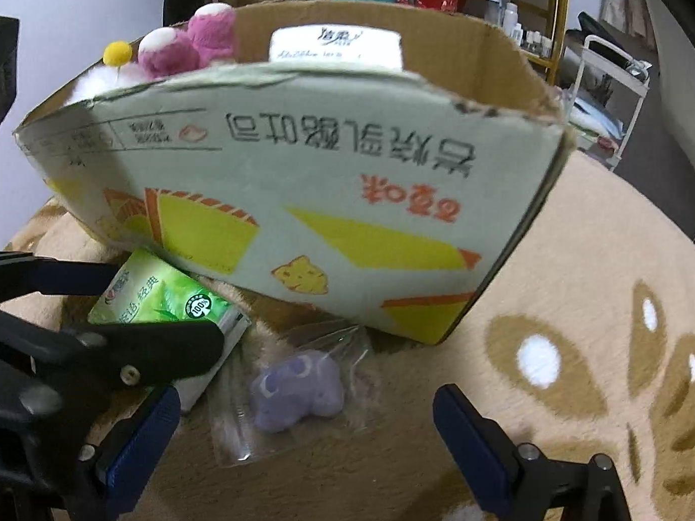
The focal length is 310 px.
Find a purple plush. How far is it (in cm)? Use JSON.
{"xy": [303, 385], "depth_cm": 12.2}
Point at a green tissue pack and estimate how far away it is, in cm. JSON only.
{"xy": [147, 292], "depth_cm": 13.1}
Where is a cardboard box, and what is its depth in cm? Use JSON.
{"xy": [370, 195], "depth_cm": 7.2}
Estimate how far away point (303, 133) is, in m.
0.06
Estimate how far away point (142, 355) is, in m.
0.07
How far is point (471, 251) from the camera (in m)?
0.07
